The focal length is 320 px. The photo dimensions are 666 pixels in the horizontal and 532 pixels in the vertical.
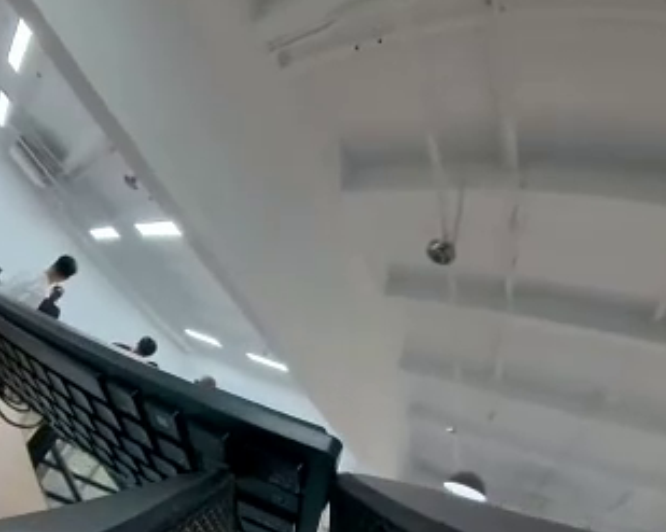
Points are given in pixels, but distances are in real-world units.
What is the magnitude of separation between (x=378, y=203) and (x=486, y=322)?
5.626 ft

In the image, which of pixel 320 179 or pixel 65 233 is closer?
pixel 320 179

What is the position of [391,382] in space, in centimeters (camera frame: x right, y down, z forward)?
(94.7, 180.3, 488.9)

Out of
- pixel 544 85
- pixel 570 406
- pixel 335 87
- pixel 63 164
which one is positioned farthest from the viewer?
pixel 63 164

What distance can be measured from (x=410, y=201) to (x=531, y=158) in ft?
3.317

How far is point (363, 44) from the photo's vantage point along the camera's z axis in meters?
1.921

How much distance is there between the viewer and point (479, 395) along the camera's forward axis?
4.077m

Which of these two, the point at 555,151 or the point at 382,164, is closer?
the point at 555,151

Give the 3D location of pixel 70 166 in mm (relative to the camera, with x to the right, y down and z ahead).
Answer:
(-4381, -1861, 4439)

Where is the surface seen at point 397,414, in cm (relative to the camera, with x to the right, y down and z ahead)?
(120.9, 261.1, 540.6)

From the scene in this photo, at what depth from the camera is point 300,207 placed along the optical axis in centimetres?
274.0

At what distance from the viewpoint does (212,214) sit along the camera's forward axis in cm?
218.1

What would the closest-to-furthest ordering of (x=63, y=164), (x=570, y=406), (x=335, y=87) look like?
(x=335, y=87) < (x=570, y=406) < (x=63, y=164)

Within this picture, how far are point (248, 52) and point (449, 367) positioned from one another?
414.6 centimetres

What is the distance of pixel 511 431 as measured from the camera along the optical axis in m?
4.212

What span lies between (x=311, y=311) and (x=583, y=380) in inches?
124.37

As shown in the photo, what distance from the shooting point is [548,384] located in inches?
136.15

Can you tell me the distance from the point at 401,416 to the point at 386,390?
95.1cm

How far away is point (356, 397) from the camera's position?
4.299m

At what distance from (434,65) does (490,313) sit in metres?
2.363

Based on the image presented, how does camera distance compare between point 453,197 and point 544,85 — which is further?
point 453,197

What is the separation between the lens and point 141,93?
164.9 centimetres

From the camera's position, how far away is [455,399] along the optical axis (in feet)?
14.409
